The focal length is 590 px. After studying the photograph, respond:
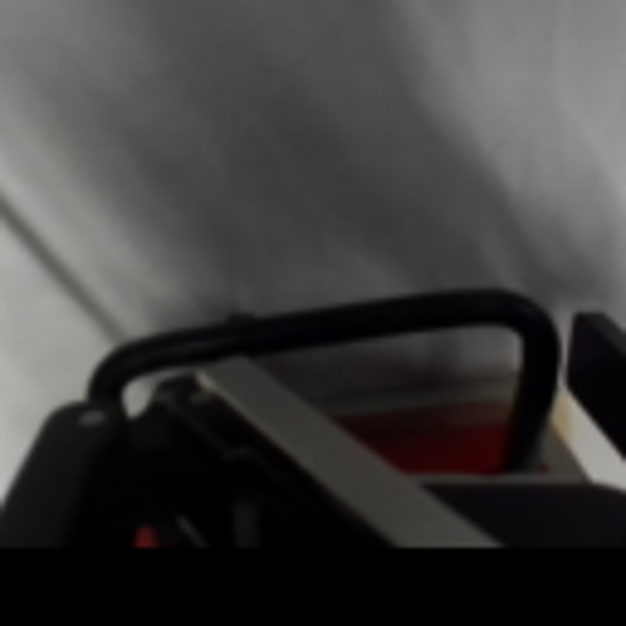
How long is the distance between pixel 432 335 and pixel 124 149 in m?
0.105

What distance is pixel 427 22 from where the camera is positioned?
0.470 feet

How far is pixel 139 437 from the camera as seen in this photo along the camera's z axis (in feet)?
0.354

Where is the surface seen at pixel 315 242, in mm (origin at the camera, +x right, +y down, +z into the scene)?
(1, -21, 169)

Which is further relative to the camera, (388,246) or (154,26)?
(388,246)

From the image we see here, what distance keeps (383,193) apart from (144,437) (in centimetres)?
9.3

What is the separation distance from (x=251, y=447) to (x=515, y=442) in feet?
0.213

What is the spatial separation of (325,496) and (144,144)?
0.361 feet

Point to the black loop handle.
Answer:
(335,339)

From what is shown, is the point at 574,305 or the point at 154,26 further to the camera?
the point at 574,305

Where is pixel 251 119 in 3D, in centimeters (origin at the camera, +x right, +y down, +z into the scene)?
(-1.6, -5.1, 15.2)

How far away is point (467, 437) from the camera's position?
18.0 centimetres

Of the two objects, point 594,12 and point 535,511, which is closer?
point 535,511

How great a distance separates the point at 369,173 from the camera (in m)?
0.160

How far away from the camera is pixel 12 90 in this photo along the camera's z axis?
0.146 metres

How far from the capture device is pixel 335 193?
0.162m

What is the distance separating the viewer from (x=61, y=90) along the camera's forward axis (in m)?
0.147

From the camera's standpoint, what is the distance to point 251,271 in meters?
0.172
